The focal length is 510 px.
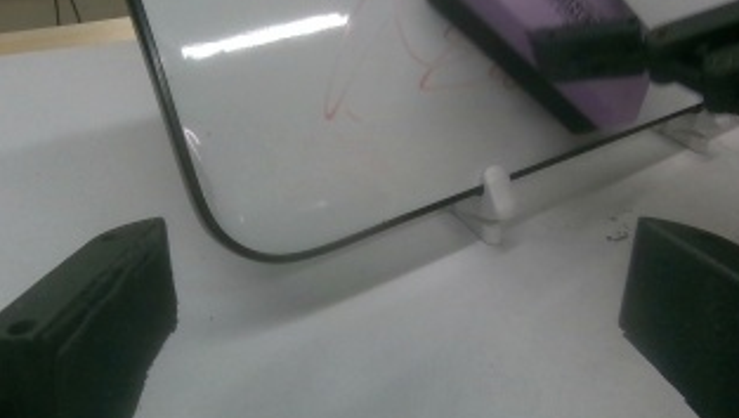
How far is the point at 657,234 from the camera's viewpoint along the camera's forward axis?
8.5 centimetres

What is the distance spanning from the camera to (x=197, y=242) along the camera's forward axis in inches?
8.63

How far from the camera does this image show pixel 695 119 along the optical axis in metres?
0.31

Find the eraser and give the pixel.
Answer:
(539, 12)

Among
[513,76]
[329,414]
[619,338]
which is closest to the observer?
[329,414]

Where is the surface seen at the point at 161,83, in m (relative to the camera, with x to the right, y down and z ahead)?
(-0.068, -0.041, 0.164)

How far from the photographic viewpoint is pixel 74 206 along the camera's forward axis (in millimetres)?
227

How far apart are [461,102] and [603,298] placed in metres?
0.10

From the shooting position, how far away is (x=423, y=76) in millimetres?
211

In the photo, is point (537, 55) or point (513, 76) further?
point (513, 76)

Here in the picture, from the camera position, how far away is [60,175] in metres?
0.24

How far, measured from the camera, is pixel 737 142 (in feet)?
1.07

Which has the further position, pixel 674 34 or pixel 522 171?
pixel 522 171

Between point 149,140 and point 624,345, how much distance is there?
24.3cm

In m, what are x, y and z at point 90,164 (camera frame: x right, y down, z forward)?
(-0.140, -0.023, 0.250)

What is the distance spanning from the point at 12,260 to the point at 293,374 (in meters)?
0.13

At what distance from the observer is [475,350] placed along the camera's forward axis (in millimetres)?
193

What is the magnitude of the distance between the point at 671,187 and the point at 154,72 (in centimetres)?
26.5
